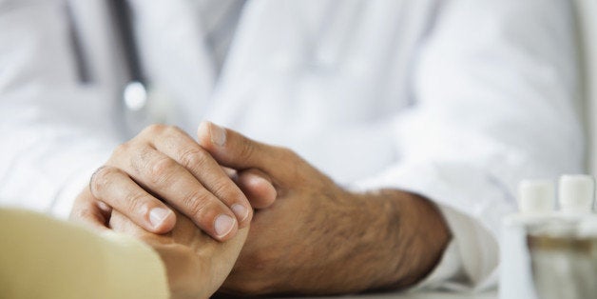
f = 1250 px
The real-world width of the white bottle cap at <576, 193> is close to 2 centimetres.
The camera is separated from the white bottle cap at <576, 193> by 67 centimetres.
